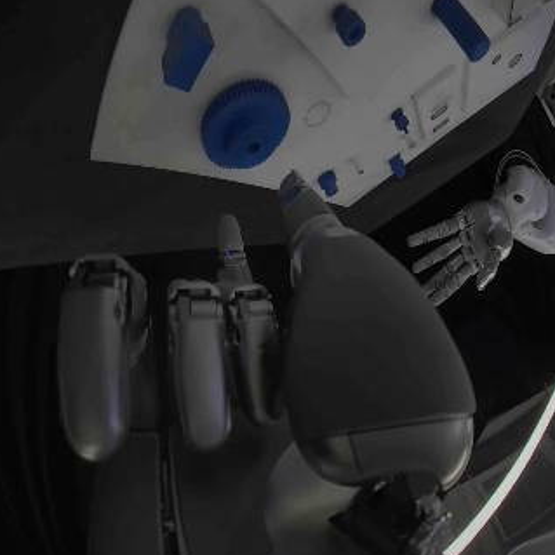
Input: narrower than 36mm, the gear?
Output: No
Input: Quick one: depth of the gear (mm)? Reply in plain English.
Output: The estimated depth of the gear from the camera is 127mm.
